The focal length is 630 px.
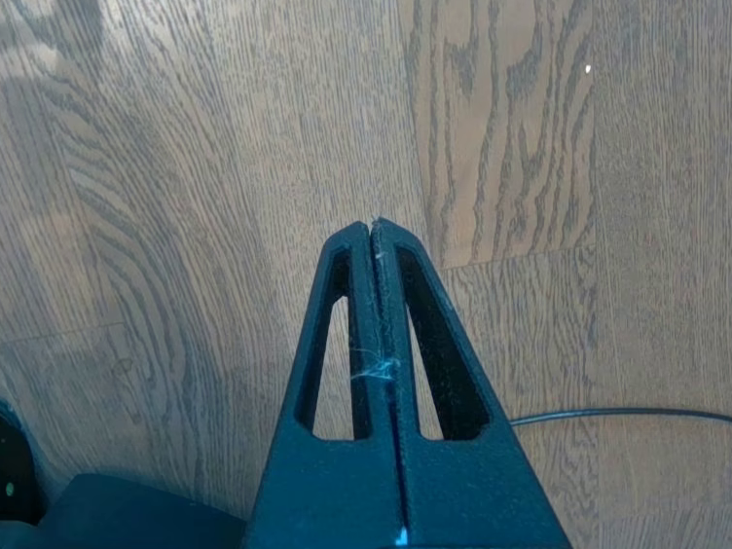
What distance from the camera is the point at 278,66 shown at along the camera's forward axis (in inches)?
16.58

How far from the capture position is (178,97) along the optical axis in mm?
426

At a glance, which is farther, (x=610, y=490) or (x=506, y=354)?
(x=610, y=490)

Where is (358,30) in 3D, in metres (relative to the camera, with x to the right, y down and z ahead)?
(-0.006, -0.162, 0.414)

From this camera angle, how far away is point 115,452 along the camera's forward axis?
552 mm

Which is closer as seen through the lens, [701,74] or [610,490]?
[701,74]

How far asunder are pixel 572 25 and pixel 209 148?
260 mm

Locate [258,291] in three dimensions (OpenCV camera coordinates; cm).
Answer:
(-8.6, 1.4, 49.0)

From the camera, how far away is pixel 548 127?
1.473ft

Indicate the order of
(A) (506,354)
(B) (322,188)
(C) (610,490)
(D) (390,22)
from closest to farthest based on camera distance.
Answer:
(D) (390,22)
(B) (322,188)
(A) (506,354)
(C) (610,490)

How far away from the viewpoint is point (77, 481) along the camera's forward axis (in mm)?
542

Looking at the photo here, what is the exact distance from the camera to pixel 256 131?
0.439m

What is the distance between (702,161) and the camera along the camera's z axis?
0.467 metres

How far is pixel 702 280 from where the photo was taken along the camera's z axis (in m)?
0.508

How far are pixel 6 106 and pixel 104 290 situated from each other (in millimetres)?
153

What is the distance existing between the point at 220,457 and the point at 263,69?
34.1 centimetres

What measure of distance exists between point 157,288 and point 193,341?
54 mm

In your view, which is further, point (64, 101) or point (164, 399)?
point (164, 399)

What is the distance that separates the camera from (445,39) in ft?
1.379

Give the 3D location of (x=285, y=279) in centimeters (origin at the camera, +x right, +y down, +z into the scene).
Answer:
(-6.4, 0.5, 48.7)

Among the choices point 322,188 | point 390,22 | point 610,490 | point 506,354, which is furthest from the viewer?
point 610,490

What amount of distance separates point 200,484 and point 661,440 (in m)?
0.418

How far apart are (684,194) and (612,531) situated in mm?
338
